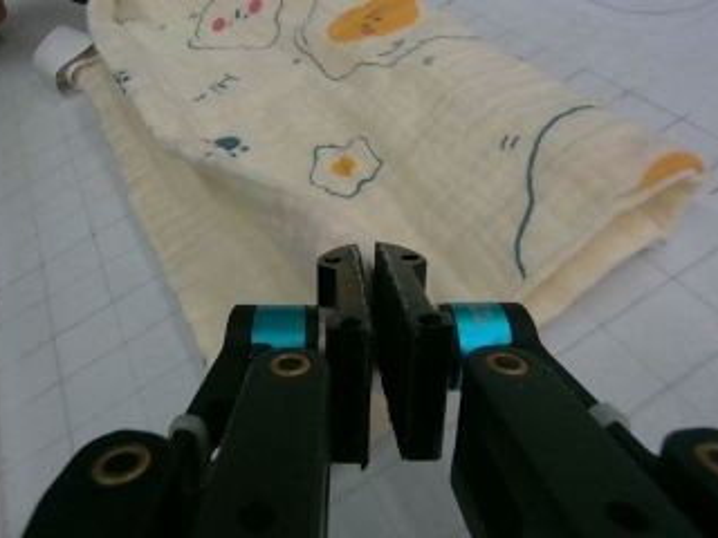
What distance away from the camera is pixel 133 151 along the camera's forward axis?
204mm

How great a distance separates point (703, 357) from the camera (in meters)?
0.12

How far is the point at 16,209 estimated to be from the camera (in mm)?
202

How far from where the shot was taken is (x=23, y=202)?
8.03 inches

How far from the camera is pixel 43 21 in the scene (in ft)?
1.04

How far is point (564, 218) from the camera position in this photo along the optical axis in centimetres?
13.4

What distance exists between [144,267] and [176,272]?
1.5cm

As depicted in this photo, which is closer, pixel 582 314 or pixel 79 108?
pixel 582 314

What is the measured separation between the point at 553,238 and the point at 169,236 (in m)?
0.12

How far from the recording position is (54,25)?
1.013 feet

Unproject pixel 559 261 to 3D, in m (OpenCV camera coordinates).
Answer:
(0.049, -0.002, 0.123)

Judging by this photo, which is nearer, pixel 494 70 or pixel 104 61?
pixel 494 70

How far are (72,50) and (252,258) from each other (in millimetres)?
200

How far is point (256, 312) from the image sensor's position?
0.09 m

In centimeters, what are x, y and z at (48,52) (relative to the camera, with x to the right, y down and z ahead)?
(-17.6, -12.3, 26.0)

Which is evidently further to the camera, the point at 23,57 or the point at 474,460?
the point at 23,57

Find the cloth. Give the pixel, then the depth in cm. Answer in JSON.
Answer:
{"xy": [402, 124], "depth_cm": 17.1}

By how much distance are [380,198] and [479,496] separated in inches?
4.22
